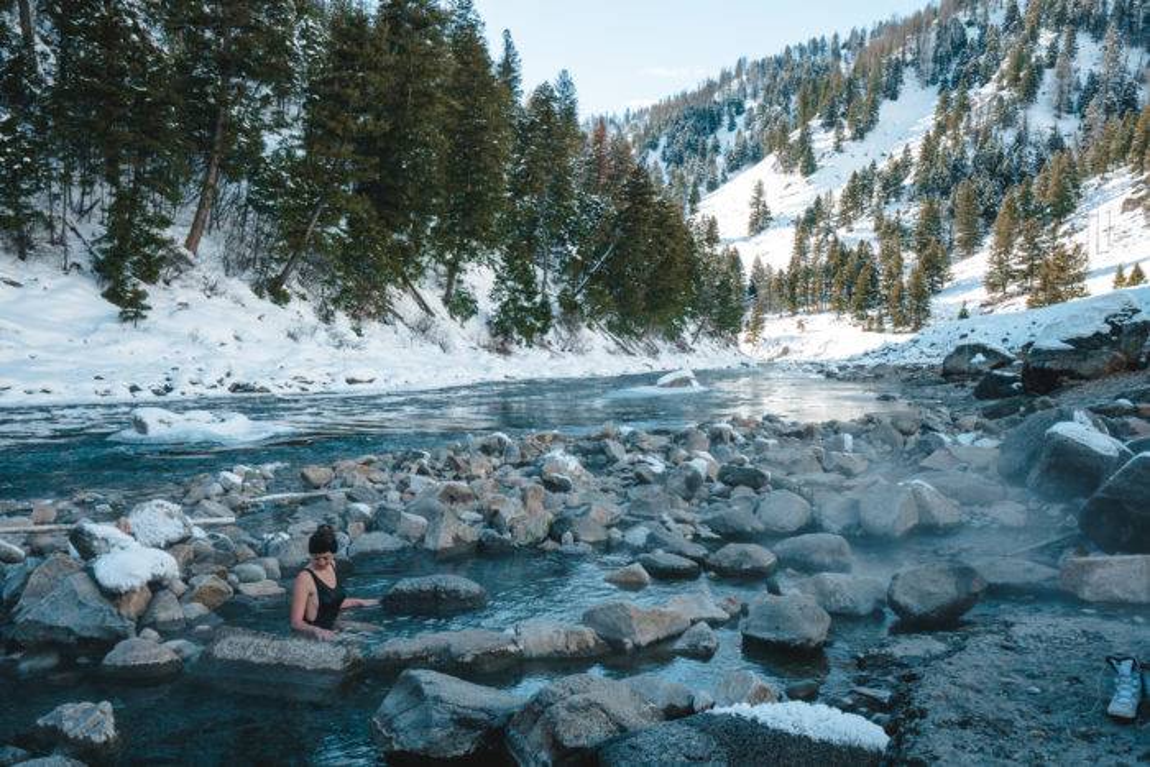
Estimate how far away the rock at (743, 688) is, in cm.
378.3
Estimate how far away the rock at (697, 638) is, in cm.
468.8
